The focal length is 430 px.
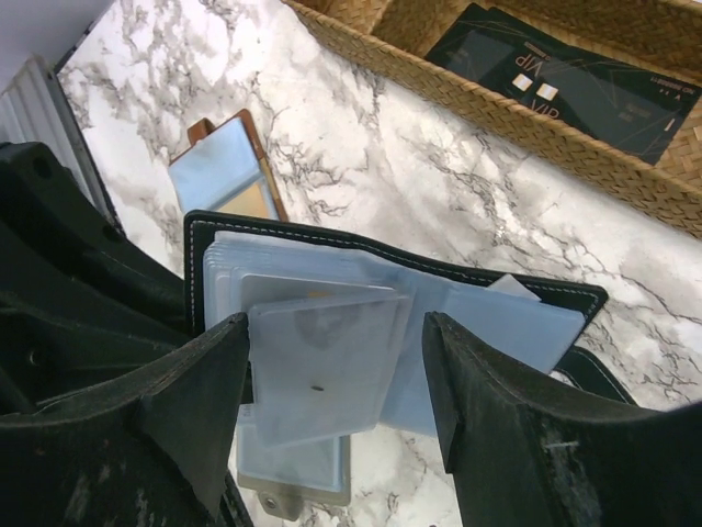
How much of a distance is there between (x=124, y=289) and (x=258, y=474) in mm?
243

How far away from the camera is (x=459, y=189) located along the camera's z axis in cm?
31.4

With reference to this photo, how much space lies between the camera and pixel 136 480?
0.242 ft

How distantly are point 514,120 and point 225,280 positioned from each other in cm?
20.2

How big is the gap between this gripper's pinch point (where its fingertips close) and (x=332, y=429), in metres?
0.063

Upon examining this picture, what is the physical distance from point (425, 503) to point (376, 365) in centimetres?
18.8

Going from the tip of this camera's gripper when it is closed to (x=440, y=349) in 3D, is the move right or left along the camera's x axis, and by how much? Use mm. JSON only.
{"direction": "right", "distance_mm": 32}

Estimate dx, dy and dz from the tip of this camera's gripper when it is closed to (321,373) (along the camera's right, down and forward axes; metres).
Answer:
(-0.007, 0.021, 0.014)

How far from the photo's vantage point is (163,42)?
1.540 feet

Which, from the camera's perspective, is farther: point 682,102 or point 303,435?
point 682,102

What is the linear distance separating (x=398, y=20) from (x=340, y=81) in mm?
79

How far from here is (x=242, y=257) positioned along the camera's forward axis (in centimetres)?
14.3

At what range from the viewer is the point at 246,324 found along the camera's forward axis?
5.67 inches

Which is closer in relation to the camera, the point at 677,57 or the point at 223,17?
the point at 677,57

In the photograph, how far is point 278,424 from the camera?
177 millimetres

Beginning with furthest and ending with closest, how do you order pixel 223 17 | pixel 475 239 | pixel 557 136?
pixel 223 17, pixel 475 239, pixel 557 136

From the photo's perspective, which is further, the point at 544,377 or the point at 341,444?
the point at 341,444

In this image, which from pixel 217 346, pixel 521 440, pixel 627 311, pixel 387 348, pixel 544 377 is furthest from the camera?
pixel 627 311

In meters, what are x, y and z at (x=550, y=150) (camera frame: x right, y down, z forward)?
(0.119, -0.070, 0.260)

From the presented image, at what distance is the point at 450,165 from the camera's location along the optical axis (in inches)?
12.55

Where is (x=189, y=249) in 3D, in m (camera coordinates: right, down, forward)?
(-0.057, -0.006, 0.148)

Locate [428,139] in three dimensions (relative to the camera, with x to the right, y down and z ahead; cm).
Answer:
(5.6, -9.7, 32.8)

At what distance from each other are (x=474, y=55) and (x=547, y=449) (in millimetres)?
321

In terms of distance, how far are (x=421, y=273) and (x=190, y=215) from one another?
3.22 inches

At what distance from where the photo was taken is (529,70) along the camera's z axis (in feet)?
0.975

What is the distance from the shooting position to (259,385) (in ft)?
0.532

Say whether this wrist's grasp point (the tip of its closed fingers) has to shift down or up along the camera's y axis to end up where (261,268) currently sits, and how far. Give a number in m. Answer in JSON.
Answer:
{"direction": "up", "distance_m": 0.019}
